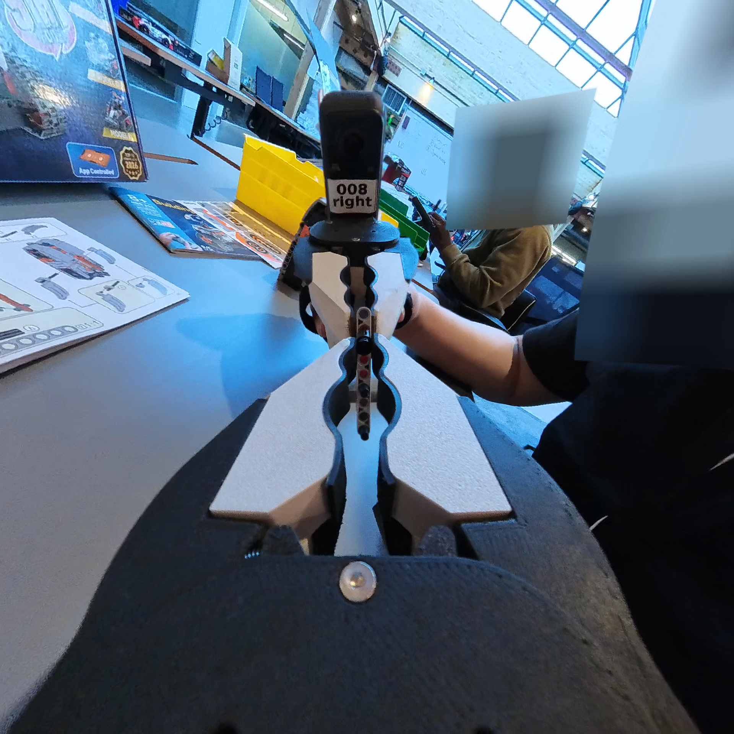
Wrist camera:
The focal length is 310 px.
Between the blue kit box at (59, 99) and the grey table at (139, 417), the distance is 29.8 cm.
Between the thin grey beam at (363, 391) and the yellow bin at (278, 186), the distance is 53.2 cm.
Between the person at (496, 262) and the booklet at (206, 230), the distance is 102.8 cm.
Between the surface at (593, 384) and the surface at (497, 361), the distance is 11.5 cm.
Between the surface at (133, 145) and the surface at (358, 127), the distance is 29.5 cm.
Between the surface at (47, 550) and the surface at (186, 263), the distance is 28.1 cm.
